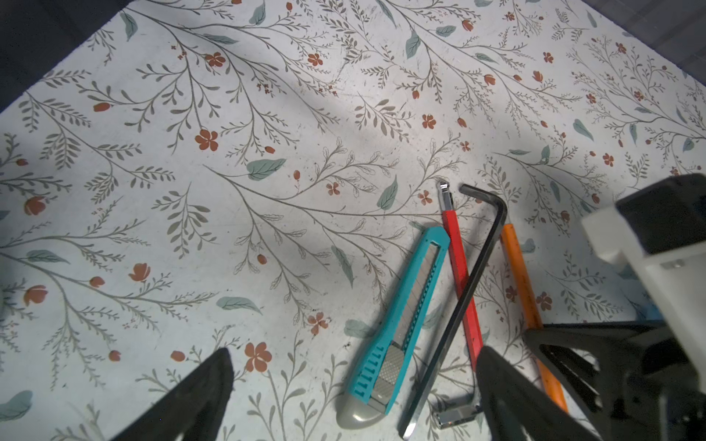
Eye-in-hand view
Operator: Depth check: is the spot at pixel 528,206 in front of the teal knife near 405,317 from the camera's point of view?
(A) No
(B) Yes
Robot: (A) No
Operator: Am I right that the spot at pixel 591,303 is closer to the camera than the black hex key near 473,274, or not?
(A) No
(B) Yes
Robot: (A) No
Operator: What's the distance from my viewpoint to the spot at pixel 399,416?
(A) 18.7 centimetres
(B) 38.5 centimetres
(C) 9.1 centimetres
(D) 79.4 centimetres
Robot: (A) 18.7 centimetres
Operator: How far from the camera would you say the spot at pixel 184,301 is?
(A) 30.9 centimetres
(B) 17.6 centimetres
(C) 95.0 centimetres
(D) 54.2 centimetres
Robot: (B) 17.6 centimetres
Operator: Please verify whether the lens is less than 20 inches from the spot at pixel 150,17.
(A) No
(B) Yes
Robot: (B) Yes
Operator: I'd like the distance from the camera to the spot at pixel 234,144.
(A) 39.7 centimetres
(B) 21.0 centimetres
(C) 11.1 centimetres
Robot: (B) 21.0 centimetres
